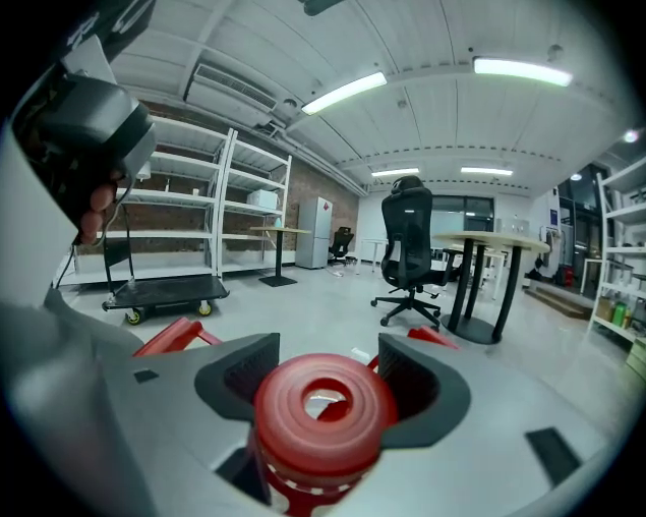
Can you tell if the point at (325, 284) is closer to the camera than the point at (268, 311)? no
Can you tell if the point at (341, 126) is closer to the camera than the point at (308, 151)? yes
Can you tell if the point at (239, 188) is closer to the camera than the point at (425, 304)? no
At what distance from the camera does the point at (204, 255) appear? 2.14 metres from the camera.
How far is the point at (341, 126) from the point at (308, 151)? About 0.88 metres, straight-line.
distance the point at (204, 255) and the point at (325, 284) approx 1.99 metres
